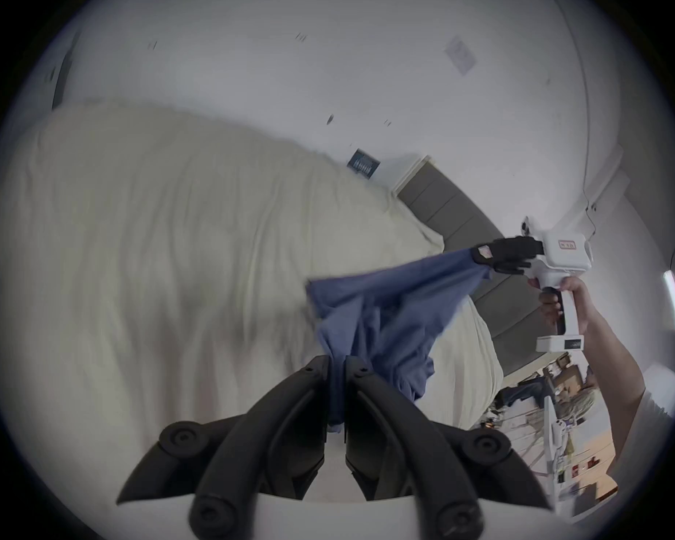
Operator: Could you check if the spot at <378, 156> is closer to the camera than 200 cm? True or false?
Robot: true
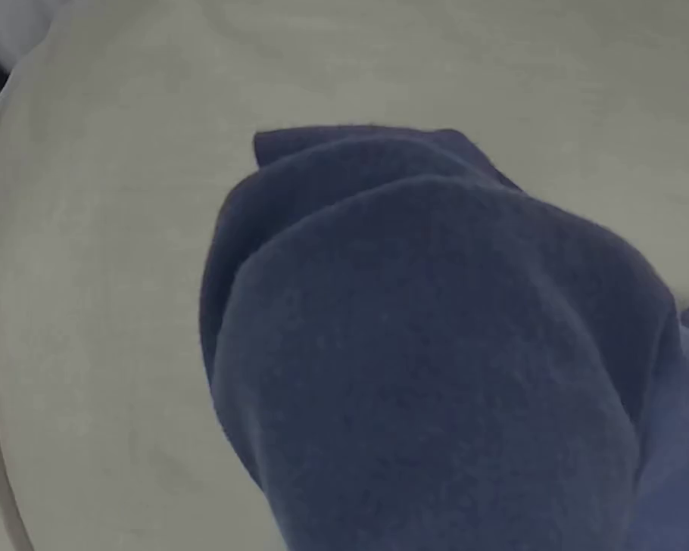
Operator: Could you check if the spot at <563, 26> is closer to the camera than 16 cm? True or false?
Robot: false
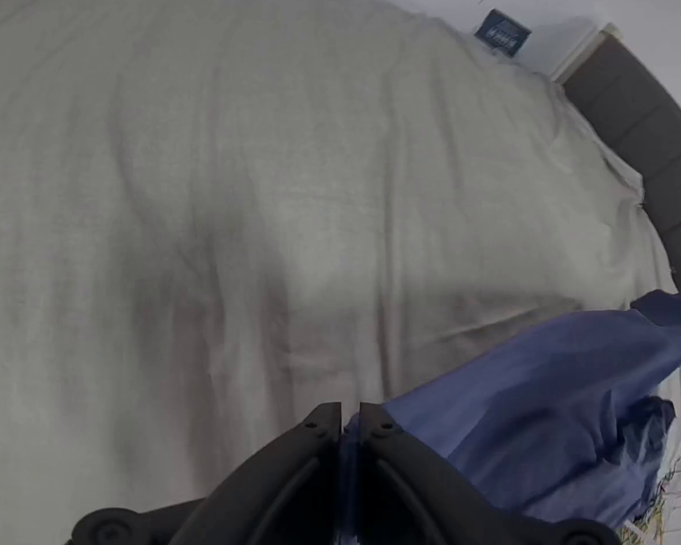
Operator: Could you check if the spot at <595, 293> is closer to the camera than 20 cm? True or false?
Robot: false
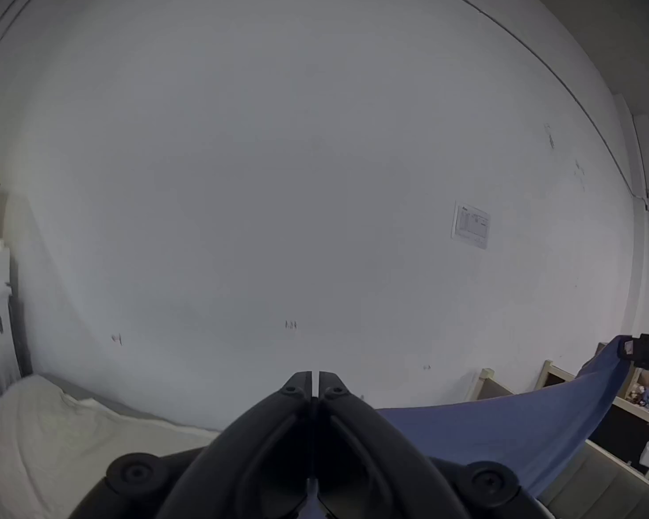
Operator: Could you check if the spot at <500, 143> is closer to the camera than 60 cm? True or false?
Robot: false
